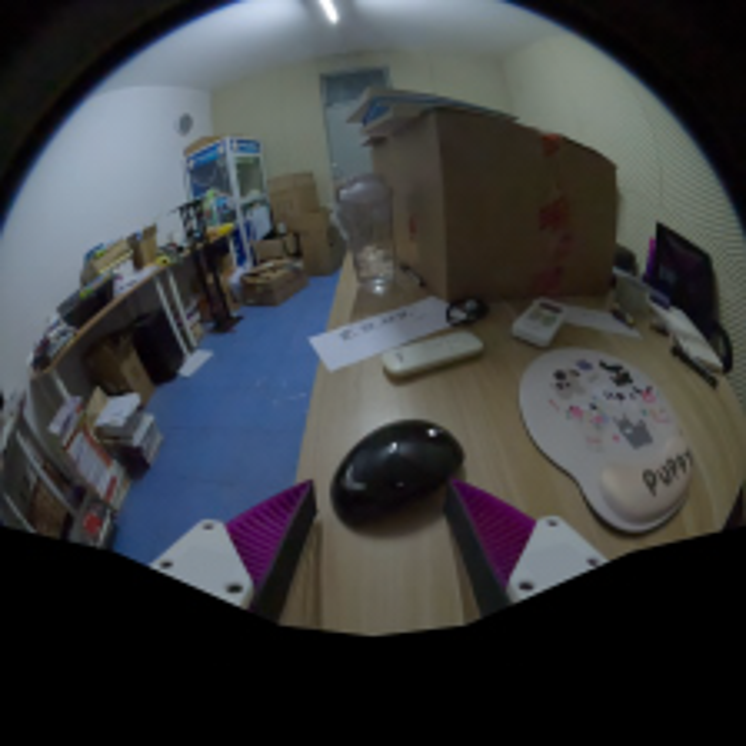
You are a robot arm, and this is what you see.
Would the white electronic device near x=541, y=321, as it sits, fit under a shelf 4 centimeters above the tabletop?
Yes
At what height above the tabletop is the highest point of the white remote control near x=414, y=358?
Its top is 1.5 centimeters up.
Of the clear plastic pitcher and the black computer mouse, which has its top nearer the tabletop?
It's the black computer mouse.
